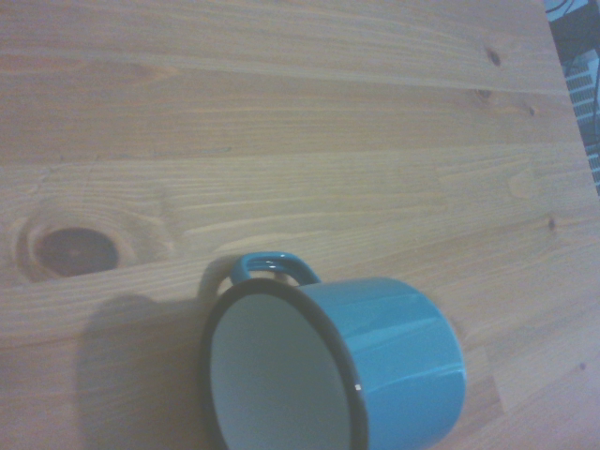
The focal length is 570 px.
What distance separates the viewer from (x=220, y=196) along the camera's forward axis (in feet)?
0.912

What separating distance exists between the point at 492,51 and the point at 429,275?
0.743ft

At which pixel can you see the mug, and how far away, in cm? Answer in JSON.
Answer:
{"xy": [375, 357], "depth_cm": 20.0}

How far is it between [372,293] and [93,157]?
0.130m

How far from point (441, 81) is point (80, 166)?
282 millimetres

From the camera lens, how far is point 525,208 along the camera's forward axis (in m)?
0.457

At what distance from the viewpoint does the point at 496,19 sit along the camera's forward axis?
494 mm

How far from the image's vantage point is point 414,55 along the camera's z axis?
1.335 ft

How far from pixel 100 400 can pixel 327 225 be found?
15.1 centimetres

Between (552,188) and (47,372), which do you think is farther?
(552,188)

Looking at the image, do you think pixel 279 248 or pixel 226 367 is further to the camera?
pixel 279 248

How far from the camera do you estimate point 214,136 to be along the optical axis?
0.930 ft

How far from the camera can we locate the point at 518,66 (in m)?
0.502

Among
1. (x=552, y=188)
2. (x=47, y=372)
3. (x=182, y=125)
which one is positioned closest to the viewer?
(x=47, y=372)

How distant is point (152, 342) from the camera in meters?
0.240

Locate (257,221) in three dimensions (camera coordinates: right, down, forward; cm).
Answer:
(-2.0, -0.5, 28.9)

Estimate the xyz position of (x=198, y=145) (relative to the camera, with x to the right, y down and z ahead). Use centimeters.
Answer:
(-4.8, -4.2, 27.6)

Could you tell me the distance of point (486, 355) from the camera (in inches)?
15.07
